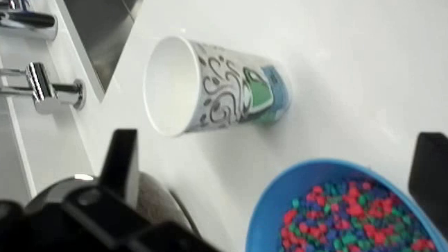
**Question:** how wide the paper cup is?
**Answer:** 7.0 centimetres

**Question:** Find the depth of the blue bowl.
**Answer:** 36.5 centimetres

**Question:** Tell me how long the paper cup is, end to end.
**Answer:** 12.2 centimetres

